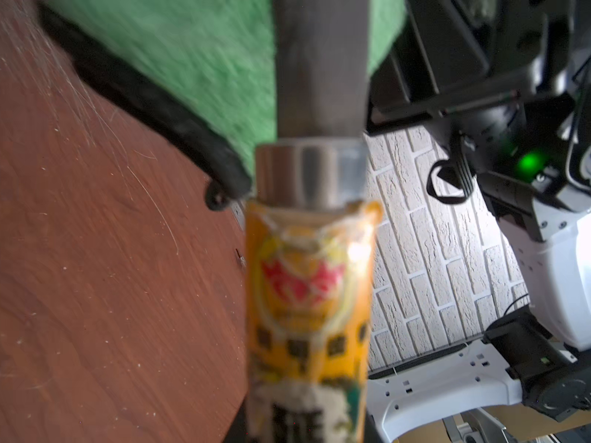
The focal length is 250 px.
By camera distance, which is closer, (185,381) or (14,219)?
(14,219)

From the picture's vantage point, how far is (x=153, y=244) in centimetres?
29.5

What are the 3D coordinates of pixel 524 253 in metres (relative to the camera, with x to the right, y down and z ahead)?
(0.224, 0.030, 0.235)

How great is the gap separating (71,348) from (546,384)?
0.457m

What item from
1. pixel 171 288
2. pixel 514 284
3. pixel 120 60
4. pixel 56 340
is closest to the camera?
pixel 120 60

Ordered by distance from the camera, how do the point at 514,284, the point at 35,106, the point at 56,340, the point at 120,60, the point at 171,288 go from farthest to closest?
the point at 514,284 → the point at 171,288 → the point at 35,106 → the point at 56,340 → the point at 120,60

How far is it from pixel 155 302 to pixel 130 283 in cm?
3.2

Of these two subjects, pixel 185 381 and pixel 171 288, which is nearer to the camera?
pixel 185 381

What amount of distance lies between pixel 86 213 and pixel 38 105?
9.7cm

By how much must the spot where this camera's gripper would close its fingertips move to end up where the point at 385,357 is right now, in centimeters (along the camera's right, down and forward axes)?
(24.8, 30.3, 58.3)

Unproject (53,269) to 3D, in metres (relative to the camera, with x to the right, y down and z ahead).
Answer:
(-0.179, 0.033, 0.189)

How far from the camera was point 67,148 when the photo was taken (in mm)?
239

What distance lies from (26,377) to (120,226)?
0.455ft

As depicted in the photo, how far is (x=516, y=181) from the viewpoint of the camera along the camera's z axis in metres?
0.191

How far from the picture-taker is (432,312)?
63.6 cm

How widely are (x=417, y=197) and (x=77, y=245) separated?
592mm

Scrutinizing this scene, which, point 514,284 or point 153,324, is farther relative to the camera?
point 514,284

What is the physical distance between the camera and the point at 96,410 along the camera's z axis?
0.177 meters

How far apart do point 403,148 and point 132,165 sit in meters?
0.507

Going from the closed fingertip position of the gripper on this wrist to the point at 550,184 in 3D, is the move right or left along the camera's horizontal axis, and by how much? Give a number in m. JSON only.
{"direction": "right", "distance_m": 0.187}

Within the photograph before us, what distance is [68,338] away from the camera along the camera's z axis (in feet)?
0.587

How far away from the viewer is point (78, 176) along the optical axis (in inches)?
9.41

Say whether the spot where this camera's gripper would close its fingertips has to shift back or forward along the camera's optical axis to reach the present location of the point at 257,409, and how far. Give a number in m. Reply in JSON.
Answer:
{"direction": "back", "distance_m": 0.043}

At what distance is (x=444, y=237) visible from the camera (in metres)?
0.589

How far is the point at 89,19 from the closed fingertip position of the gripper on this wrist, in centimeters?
11.4

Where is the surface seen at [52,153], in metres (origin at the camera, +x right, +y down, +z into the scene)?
(-0.210, -0.055, 0.224)

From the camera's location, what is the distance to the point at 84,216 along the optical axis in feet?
0.747
